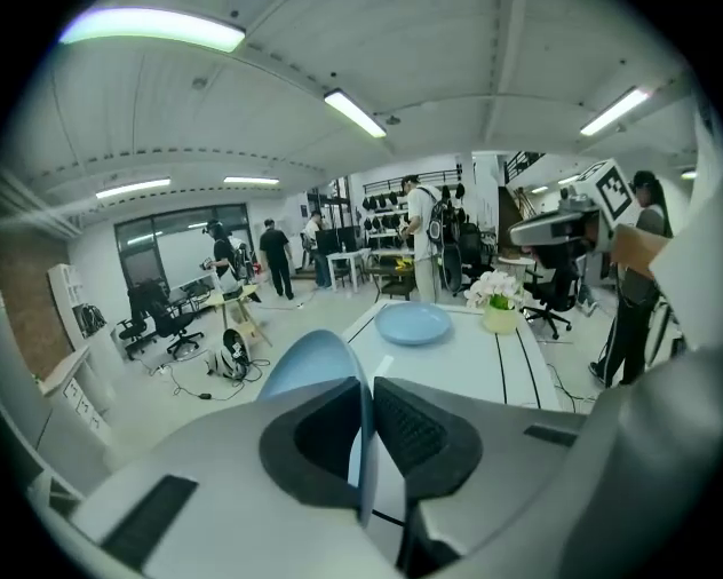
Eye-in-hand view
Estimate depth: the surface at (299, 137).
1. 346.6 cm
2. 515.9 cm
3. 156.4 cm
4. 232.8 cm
4.

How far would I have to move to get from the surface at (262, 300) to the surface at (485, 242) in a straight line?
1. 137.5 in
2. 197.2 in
2.

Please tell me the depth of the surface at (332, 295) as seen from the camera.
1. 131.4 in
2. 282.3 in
1.

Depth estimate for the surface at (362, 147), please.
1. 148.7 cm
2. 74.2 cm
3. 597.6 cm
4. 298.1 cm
4.

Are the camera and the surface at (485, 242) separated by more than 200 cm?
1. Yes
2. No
1.

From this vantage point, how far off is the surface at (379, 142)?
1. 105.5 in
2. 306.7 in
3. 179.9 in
1.

